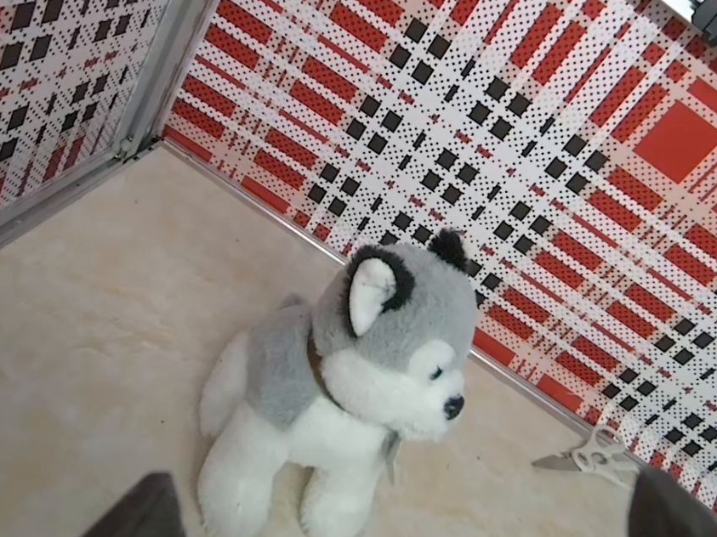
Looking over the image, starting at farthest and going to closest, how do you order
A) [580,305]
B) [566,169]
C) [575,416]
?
[575,416]
[580,305]
[566,169]

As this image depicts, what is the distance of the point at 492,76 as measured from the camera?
0.61 m

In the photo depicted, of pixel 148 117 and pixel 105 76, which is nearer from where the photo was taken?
pixel 105 76

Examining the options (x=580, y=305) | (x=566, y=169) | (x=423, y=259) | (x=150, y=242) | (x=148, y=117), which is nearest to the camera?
(x=423, y=259)

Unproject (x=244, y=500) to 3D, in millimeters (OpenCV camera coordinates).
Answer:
(-75, 143, 424)

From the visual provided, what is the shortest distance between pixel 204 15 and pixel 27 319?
349mm

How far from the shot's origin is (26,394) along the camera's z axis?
1.411 ft

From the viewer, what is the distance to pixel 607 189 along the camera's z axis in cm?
64.7

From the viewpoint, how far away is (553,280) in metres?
0.73

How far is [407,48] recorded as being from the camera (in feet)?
2.01

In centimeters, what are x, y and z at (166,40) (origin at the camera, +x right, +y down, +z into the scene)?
(-21.4, -24.2, 63.1)

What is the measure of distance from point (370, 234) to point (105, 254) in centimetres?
32.5

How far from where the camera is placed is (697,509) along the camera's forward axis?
86 millimetres

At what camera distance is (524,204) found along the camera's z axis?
2.239 feet

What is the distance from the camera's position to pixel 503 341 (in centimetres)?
79.6

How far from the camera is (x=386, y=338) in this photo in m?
0.35

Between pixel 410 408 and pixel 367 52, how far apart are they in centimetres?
39.9

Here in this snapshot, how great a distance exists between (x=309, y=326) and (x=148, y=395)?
0.473 feet

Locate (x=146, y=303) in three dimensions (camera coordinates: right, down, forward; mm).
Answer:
(-184, 24, 530)

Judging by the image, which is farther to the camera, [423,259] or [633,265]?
[633,265]

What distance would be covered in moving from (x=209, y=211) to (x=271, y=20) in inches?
8.38

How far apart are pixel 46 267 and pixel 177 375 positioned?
138mm

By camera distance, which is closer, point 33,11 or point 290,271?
point 33,11
